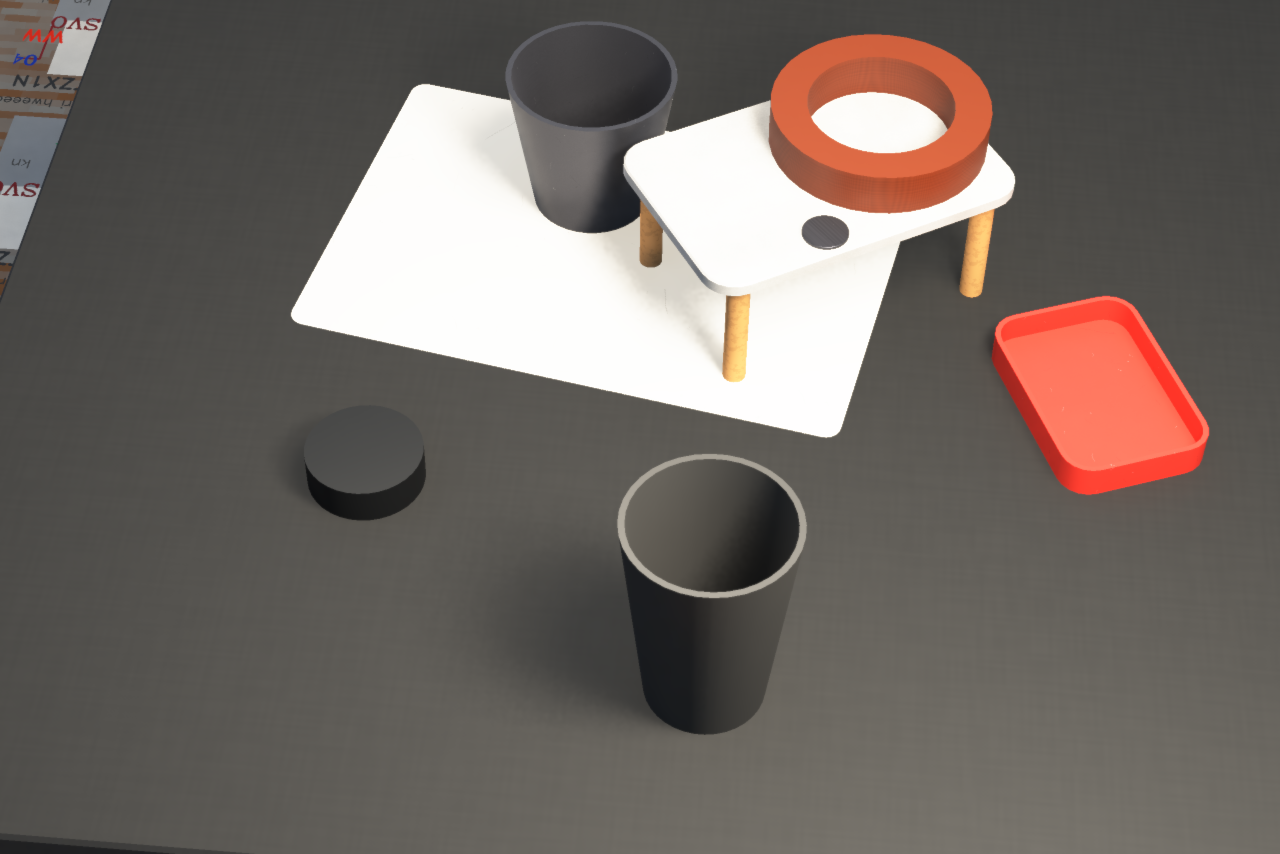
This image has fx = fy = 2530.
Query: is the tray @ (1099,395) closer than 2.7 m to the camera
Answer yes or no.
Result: yes
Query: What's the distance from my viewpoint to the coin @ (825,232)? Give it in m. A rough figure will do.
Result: 1.3 m
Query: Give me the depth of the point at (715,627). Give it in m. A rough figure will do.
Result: 1.1 m
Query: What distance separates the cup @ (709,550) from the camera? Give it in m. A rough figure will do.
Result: 1.1 m
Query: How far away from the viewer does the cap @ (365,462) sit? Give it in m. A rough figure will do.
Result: 1.2 m
